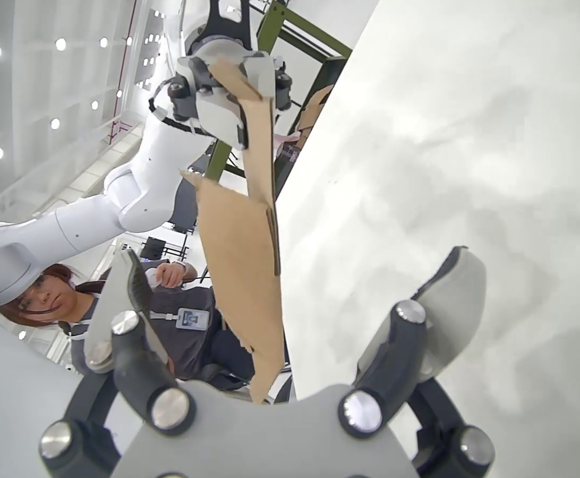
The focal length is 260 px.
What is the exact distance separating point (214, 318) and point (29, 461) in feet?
2.068

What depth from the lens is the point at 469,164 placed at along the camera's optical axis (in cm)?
23.5

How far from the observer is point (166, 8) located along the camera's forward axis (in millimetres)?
5229

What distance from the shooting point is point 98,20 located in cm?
448.5

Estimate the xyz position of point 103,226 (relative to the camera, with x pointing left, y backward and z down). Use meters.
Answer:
(0.346, -0.442, -0.023)

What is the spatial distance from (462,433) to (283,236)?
1.764 ft

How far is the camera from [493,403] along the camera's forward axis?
172 millimetres

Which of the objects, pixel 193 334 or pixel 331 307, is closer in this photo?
pixel 331 307

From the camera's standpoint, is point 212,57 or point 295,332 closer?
point 212,57

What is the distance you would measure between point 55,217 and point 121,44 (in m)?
7.626

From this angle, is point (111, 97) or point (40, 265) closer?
point (40, 265)

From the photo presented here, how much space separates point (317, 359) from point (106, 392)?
1.099 feet

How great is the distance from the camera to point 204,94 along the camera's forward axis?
0.147 metres

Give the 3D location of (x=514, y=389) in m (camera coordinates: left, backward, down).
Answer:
(-0.150, -0.164, 0.101)

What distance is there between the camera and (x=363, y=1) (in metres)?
1.748

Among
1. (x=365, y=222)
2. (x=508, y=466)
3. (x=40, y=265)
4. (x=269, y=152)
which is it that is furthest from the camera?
(x=40, y=265)

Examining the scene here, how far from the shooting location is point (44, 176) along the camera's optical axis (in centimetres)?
468.3

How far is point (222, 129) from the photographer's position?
14.2 cm

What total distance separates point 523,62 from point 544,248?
16.8cm

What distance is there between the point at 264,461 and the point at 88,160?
23.966ft

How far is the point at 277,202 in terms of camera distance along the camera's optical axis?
2.273 feet

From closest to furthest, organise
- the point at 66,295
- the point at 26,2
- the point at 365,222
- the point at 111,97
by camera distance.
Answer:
the point at 365,222, the point at 66,295, the point at 26,2, the point at 111,97

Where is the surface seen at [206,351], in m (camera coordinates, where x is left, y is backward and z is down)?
(0.281, -0.832, 0.372)
